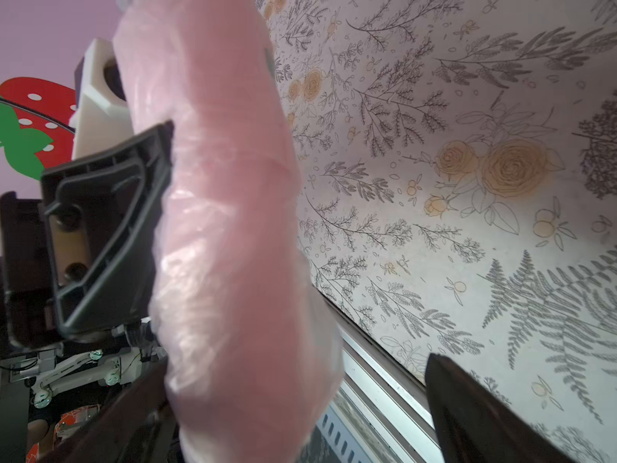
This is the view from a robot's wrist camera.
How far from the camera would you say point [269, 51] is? 3.3 inches
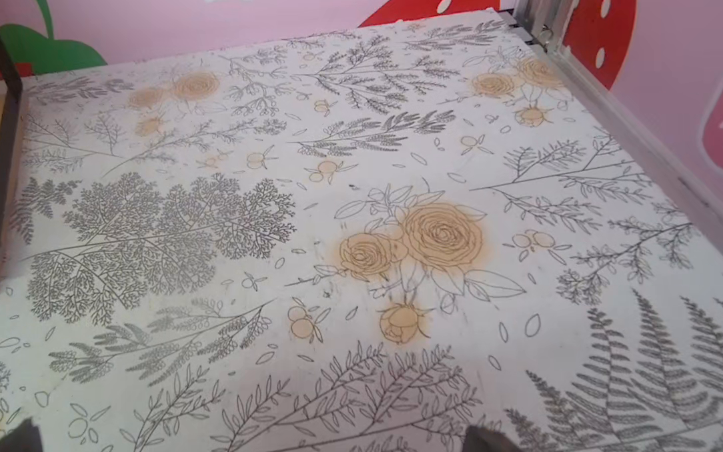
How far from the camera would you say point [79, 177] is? 10.8 inches
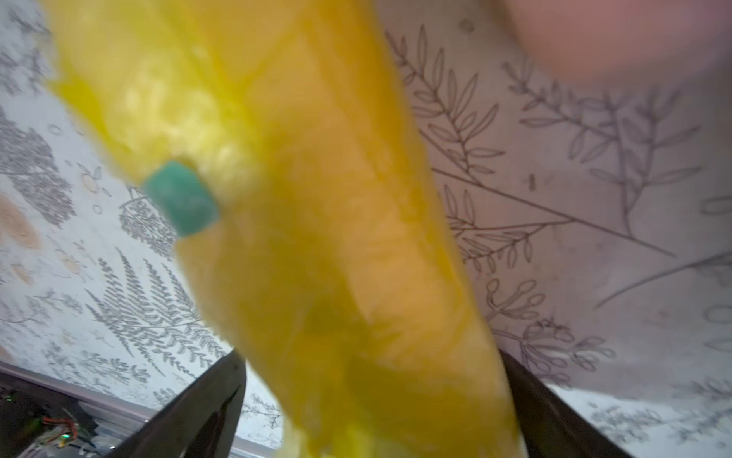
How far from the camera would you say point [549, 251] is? 3.0 inches
